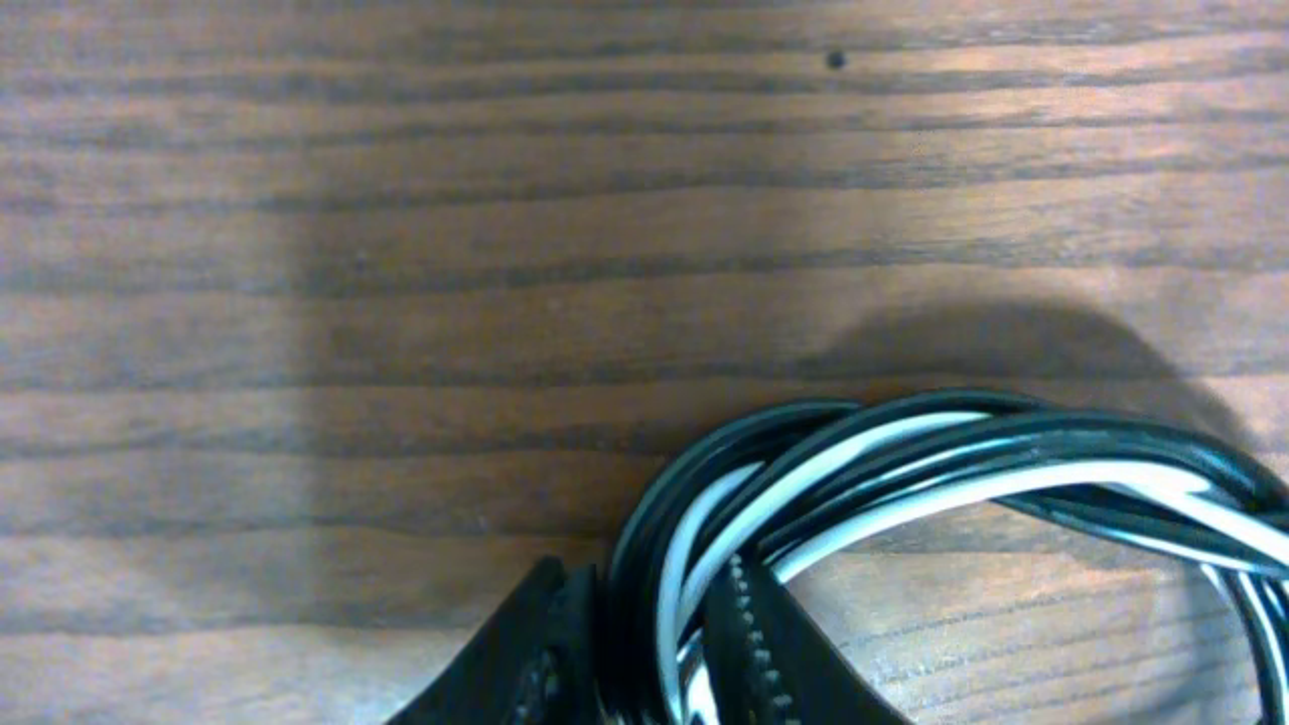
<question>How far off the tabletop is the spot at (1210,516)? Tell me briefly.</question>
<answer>The spot at (1210,516) is 0.016 metres above the tabletop.</answer>
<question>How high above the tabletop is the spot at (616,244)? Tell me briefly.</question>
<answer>The spot at (616,244) is 0.000 metres above the tabletop.</answer>
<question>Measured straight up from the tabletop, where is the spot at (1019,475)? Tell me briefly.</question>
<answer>Measured up from the tabletop, the spot at (1019,475) is at 0.015 metres.</answer>
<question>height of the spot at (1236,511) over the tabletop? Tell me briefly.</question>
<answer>The spot at (1236,511) is 0.016 metres above the tabletop.</answer>
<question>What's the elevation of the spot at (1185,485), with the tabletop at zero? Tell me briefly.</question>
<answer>Measured up from the tabletop, the spot at (1185,485) is at 0.016 metres.</answer>
